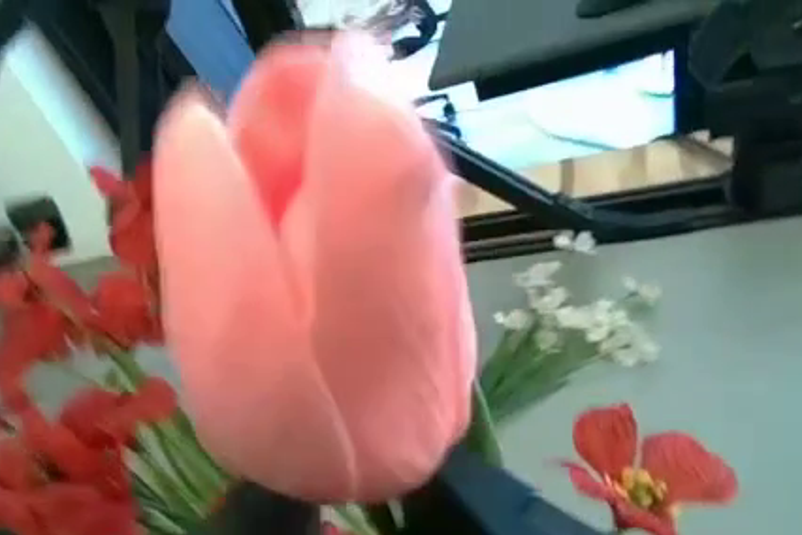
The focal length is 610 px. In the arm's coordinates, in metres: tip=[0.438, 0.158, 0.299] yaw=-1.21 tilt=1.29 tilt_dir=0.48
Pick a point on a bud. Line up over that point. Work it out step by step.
Bud: pixel (311, 302)
Spot straight below the gripper: (371, 442)
Error right in the image ≈ 0.005 m, ignoring height (the point only appears left of the landing spot because of the viewpoint)
Error up in the image ≈ -0.013 m, ignoring height (the point only appears above the landing spot because of the viewpoint)
Image right, in the arm's axes = (cos(yaw), sin(yaw)) = (cos(-1.21), sin(-1.21)) = (0.353, -0.936)
Image up, in the arm's axes = (-sin(yaw), cos(yaw)) = (0.936, 0.353)
Move = error right × image right + error up × image up = 0.005 × (0.353, -0.936) + (-0.013) × (0.936, 0.353) = (-0.010, -0.009) m
New position = tip + move = (0.438, 0.158) + (-0.010, -0.009) = (0.428, 0.149) m
Length of the move = √((-0.010)² + (-0.009)²) = 0.013 m
Lined up before the move (within 0.02 m)? 0.013 < 0.02, so yes
